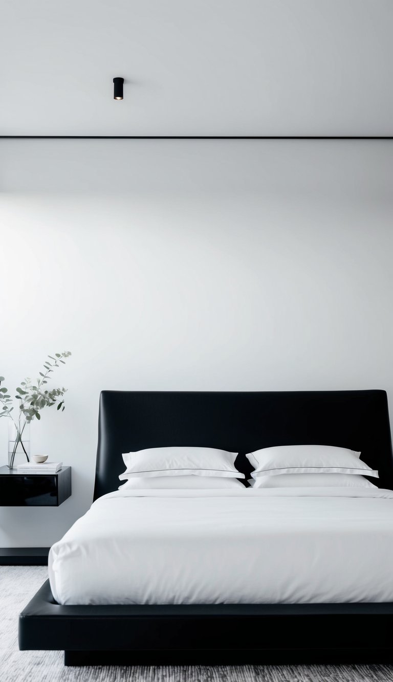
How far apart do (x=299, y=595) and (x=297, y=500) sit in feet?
2.41

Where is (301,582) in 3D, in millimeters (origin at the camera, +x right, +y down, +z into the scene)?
(404, 932, 2162)

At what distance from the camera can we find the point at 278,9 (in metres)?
2.59

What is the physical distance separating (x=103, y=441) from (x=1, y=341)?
1009 millimetres

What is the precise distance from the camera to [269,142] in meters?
4.02

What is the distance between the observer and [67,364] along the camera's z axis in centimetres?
389

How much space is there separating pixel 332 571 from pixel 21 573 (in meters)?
2.14

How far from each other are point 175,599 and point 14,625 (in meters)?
1.00

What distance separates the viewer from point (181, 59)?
9.83 ft

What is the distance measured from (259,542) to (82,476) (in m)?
1.94

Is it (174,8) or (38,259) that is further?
(38,259)

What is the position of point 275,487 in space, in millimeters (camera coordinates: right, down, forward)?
(448, 837, 3191)

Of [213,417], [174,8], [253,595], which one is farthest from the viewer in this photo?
[213,417]

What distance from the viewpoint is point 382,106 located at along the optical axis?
11.7ft

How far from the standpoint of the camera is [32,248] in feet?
12.9

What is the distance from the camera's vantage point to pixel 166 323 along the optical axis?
3.92 m

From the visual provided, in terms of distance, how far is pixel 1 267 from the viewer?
3924mm

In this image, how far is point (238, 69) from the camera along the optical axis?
3.10 m

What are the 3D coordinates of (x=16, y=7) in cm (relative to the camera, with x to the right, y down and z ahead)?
(-82, -151, 254)

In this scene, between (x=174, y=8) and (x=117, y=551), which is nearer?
(x=117, y=551)

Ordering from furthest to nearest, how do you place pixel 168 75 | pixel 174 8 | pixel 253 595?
1. pixel 168 75
2. pixel 174 8
3. pixel 253 595

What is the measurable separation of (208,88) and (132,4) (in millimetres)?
849

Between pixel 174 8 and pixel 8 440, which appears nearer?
pixel 174 8
